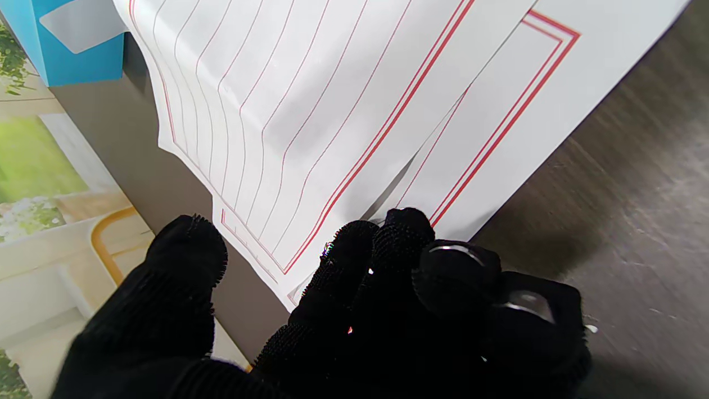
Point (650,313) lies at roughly 9.9 cm from the camera.
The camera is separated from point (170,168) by 29.5 cm.
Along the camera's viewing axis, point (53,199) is 38.1 cm out.
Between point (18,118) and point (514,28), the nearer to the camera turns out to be point (514,28).
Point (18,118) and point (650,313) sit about 67.7 cm from each other.
